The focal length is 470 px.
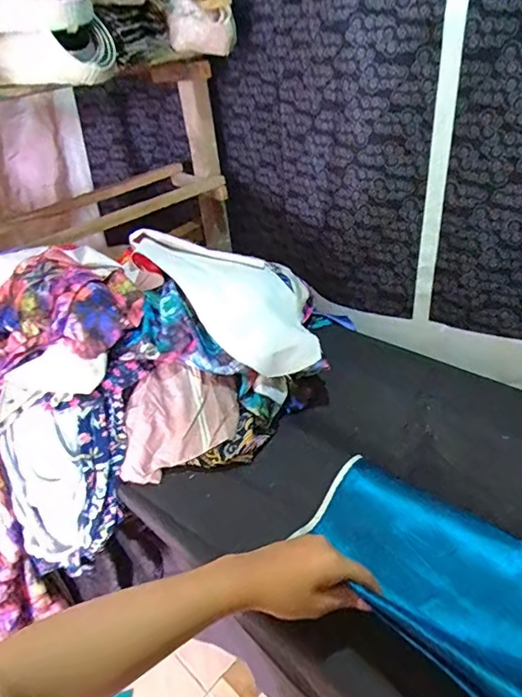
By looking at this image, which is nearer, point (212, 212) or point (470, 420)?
point (470, 420)

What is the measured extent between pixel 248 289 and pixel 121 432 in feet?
0.90

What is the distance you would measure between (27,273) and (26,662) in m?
0.50

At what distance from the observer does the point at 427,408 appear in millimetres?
686

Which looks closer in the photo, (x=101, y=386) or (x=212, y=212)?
(x=101, y=386)

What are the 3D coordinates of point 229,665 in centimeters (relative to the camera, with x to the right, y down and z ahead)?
(-8.1, 81.3, 121.3)

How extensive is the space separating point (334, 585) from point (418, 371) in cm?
41.8

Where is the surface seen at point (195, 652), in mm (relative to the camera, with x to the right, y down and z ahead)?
(-168, 785, 1223)

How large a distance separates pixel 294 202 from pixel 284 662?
85.4 centimetres

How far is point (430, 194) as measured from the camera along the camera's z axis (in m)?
0.81

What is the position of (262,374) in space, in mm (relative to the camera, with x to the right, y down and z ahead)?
(2, 37, 657)

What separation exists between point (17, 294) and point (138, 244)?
0.19 metres

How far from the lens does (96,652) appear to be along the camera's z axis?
1.155 feet

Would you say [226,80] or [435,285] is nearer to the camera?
[435,285]

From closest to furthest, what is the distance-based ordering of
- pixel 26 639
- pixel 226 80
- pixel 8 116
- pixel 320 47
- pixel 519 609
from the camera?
pixel 26 639, pixel 519 609, pixel 320 47, pixel 226 80, pixel 8 116

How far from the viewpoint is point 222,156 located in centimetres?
115.2

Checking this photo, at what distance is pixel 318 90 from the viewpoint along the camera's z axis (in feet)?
2.82

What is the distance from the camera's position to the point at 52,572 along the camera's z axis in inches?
27.93

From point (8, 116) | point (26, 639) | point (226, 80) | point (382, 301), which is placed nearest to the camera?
point (26, 639)

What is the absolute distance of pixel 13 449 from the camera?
1.982 ft

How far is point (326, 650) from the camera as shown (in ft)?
2.18

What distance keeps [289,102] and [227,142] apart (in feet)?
0.86

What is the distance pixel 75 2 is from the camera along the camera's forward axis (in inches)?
28.12
